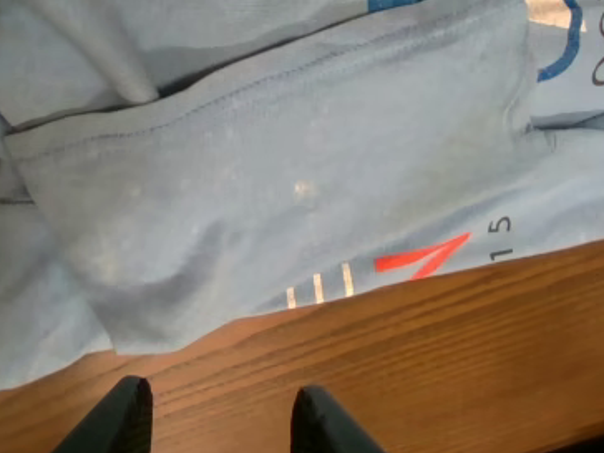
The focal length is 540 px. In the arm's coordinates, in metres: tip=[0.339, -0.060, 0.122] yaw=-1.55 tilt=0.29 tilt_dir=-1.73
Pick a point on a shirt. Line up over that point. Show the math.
Shirt: pixel (258, 163)
Going straight down, the gripper lands at: (130, 146)
Error right in the image: about 0.046 m
Error up in the image: about -0.007 m
Image right, in the arm's axes = (cos(yaw), sin(yaw)) = (cos(-1.55), sin(-1.55)) = (0.021, -1.000)
Image up, in the arm's axes = (-sin(yaw), cos(yaw)) = (1.000, 0.021)
Move = error right * image right + error up * image up = 0.046 * (0.021, -1.000) + (-0.007) * (1.000, 0.021) = (-0.006, -0.046) m
Goal = tip + move = (0.339, -0.060) + (-0.006, -0.046) = (0.333, -0.106) m
Distance to move = sqrt((-0.006)^2 + (-0.046)^2) = 0.046 m
Lined up before moving (within 0.02 m)? 0.046 >= 0.02, so no
